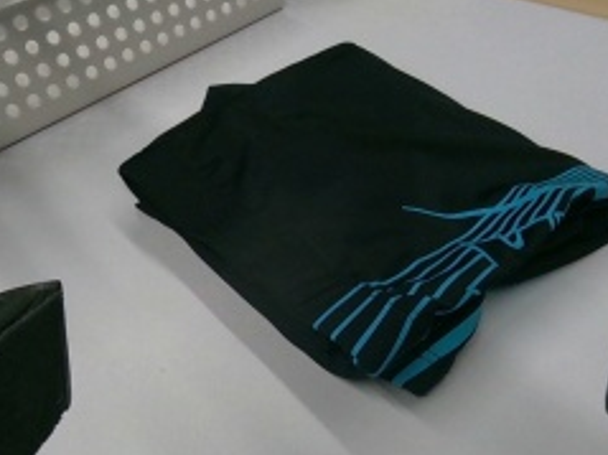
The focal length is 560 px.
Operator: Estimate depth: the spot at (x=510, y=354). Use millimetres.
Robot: approx. 212 millimetres
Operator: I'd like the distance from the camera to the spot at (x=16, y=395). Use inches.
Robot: approx. 2.8 inches
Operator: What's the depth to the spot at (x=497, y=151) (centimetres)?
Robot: approx. 26.9 centimetres
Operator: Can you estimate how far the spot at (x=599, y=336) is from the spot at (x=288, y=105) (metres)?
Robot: approx. 0.188 metres
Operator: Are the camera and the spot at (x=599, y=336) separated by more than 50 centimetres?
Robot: no
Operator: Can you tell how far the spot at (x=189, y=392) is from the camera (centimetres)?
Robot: approx. 21.7 centimetres
